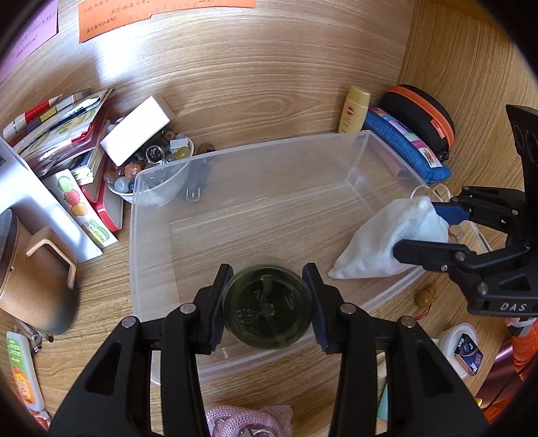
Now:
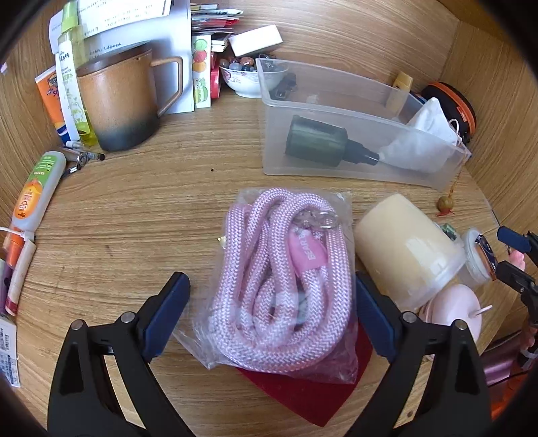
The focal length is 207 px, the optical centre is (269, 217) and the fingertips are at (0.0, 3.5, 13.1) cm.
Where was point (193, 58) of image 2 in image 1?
[67, 203]
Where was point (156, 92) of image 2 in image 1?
[54, 265]
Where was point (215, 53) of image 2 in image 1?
[88, 185]
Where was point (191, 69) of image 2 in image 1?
[71, 216]
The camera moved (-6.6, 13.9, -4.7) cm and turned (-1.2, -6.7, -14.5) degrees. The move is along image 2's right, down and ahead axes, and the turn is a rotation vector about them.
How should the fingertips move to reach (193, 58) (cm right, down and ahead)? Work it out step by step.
Match in image 1: (67, 203)
Lens distortion: too large to triangulate
Estimated depth: about 18.8 cm
Right of the camera: about -9.5 cm
Down from the camera: about -19.9 cm
From the fingertips = (right, down, depth) - fingertips = (-9.5, -19.9, 18.8) - (0.0, 3.5, 13.1) = (-9.5, -23.4, 5.7) cm
Between the fingers? no
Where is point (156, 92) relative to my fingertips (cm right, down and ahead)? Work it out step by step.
Match in image 1: (54, 265)
Lens distortion: too large to triangulate
Estimated depth: about 19.0 cm
Right of the camera: about -13.6 cm
Down from the camera: about -15.1 cm
From the fingertips = (right, down, depth) - fingertips = (-13.6, -15.1, 19.0) - (0.0, 3.5, 13.1) = (-13.6, -18.6, 5.9) cm
Between the fingers? no
